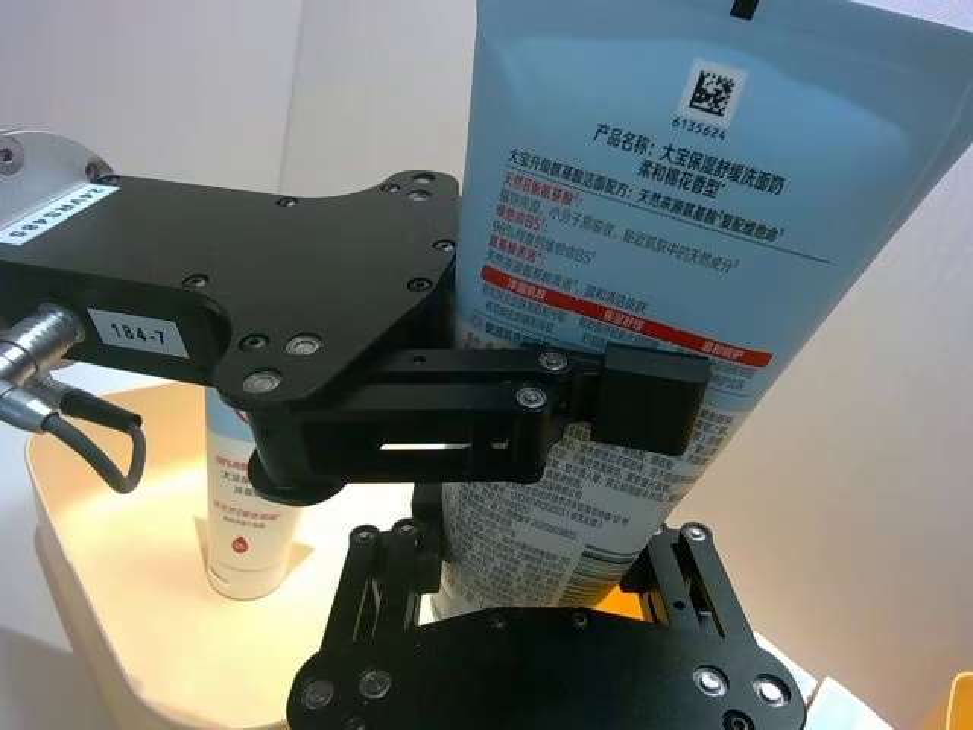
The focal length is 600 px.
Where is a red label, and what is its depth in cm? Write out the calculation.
Pixel: (528, 289)
Opposite edges: (482, 274), (768, 363)
Size in pixels = √((768 - 482)² + (363 - 274)²) = 300 px
True size ≈ 5.4 cm
Distance = focal length · true size / size in pixels = 600 · 5.4 / 300 = 10.8 cm
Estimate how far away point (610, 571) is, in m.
0.141
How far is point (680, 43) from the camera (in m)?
0.083
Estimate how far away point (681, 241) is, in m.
0.098
